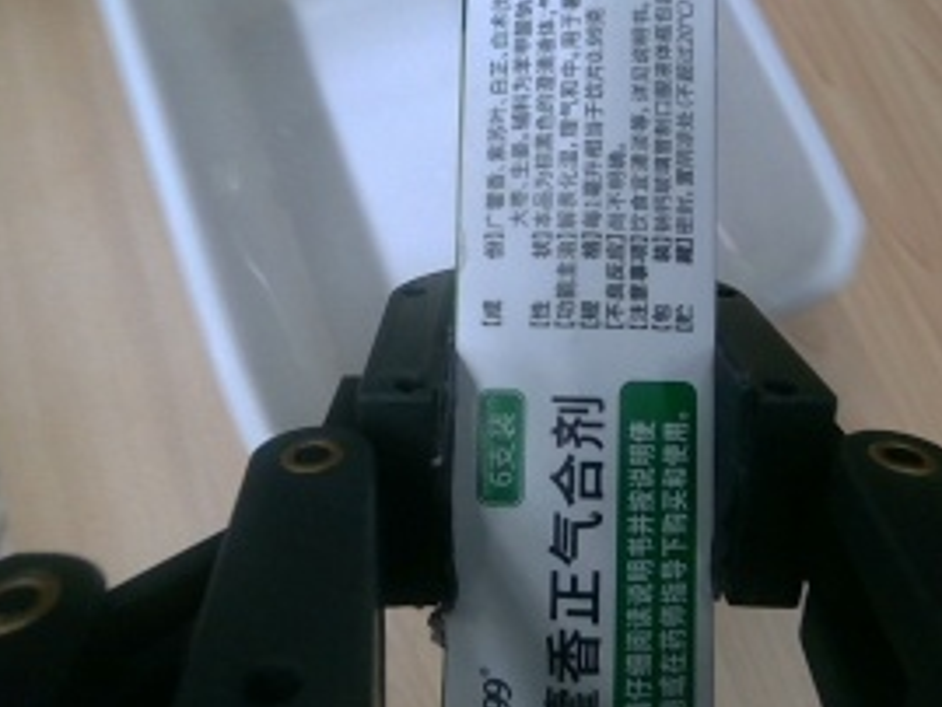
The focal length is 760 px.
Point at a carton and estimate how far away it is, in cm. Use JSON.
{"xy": [586, 145], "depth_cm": 8.9}
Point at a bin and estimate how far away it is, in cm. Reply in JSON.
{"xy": [274, 145], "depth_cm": 33.8}
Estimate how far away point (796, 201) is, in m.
0.220
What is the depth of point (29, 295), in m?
0.328
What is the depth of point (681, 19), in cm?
8.9
